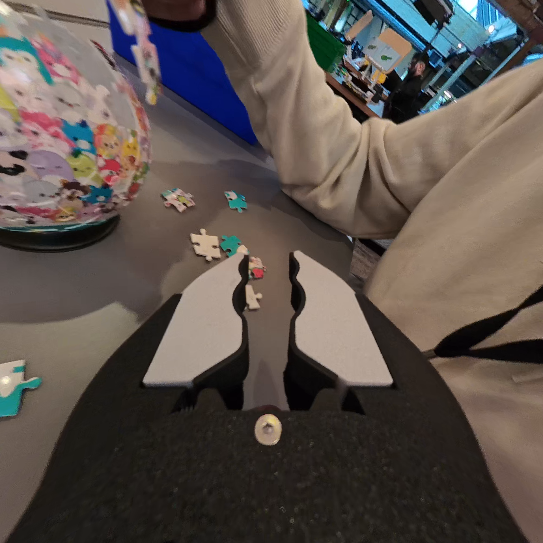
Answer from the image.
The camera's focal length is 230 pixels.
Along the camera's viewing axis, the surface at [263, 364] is 195 millimetres out.
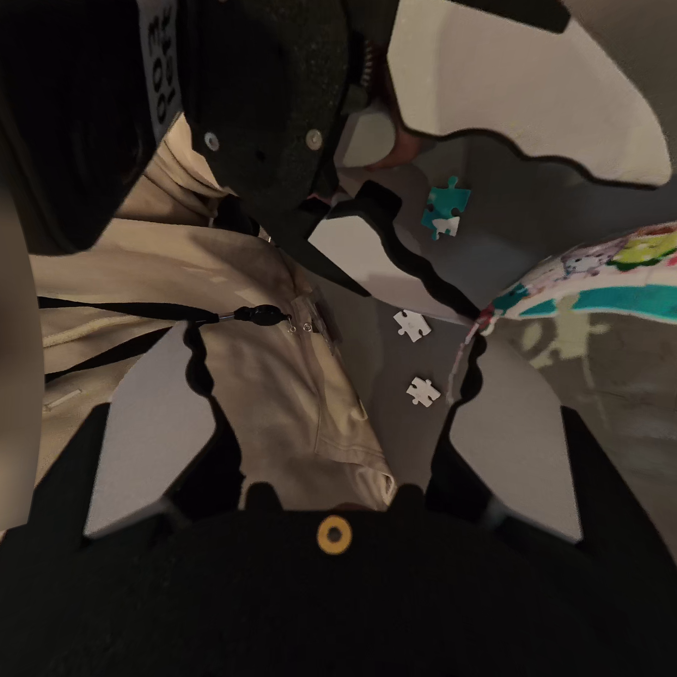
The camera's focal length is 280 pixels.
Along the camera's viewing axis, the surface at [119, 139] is 65 millimetres out.
